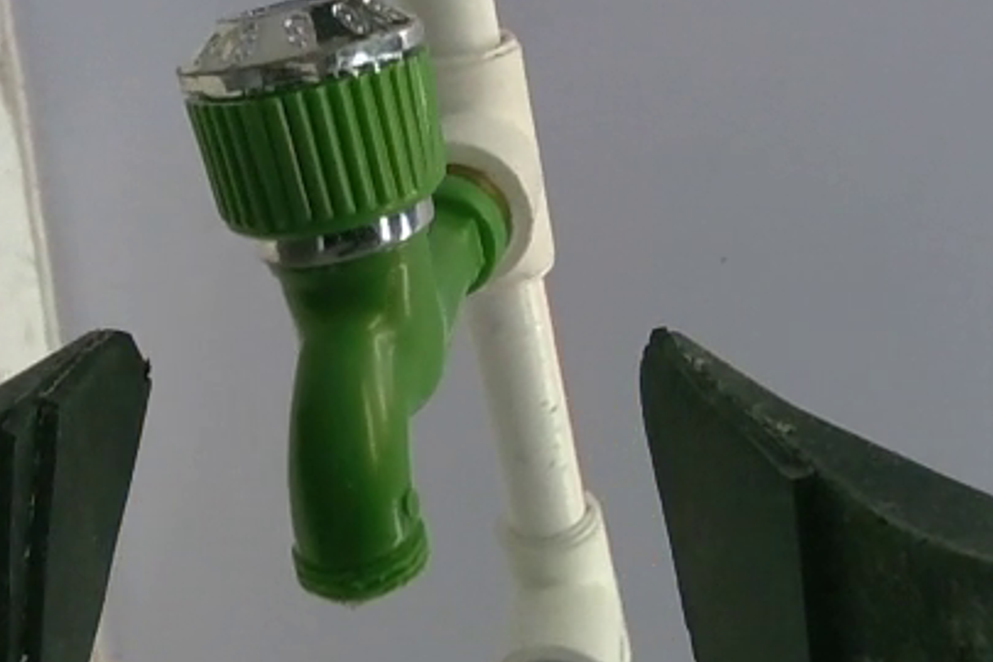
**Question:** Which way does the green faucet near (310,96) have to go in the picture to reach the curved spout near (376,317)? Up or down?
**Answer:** Down.

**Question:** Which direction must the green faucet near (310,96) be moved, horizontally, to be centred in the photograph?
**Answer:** Right.

